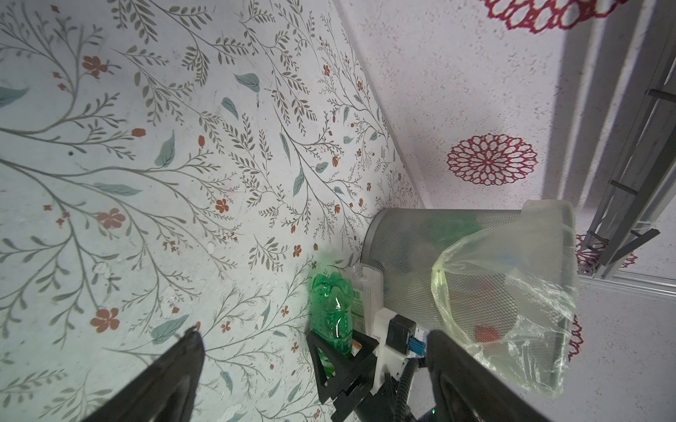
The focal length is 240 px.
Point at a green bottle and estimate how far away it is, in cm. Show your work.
Pixel: (332, 292)
Opposite edges: (310, 313), (351, 314)
Size in the image = sqrt((351 - 310)^2 + (314 - 313)^2) = 41 px
Physical size ≈ 6.1 cm
Distance = focal length * physical size / size in the image = 240 * 6.1 / 41 = 35.7 cm
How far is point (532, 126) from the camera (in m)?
0.441
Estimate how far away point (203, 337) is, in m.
0.248
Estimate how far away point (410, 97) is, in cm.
49.5
